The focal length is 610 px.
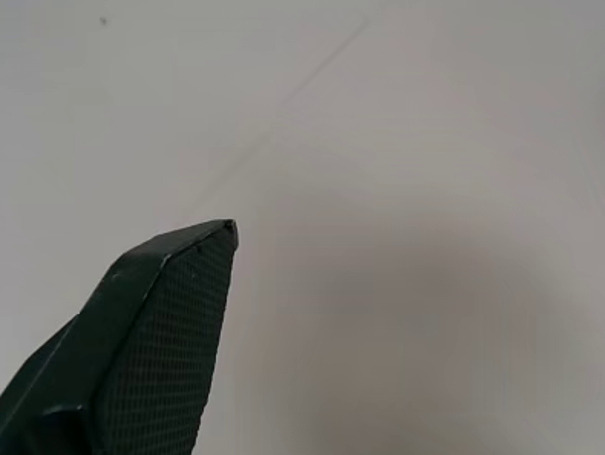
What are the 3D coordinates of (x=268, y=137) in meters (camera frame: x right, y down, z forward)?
(-0.016, -0.045, 0.301)

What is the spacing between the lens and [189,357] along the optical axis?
8.3 cm

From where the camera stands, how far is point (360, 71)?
0.313 meters

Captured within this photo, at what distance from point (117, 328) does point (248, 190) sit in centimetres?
21.5

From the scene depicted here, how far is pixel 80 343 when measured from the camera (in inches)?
2.67

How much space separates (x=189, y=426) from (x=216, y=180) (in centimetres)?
21.5

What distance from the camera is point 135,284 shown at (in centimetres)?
7.5

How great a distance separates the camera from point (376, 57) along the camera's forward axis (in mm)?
317

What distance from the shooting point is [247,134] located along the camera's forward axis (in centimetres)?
30.5

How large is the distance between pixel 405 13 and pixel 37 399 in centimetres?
31.3

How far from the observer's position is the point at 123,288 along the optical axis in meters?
0.074

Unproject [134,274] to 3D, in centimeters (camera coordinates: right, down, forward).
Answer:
(-2.0, 0.6, 7.7)

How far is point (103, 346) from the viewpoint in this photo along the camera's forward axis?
6.7 centimetres

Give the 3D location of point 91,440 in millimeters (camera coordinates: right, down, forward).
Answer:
(-20, 21, 63)

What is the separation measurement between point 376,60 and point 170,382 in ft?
0.877

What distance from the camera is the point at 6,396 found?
0.065 meters
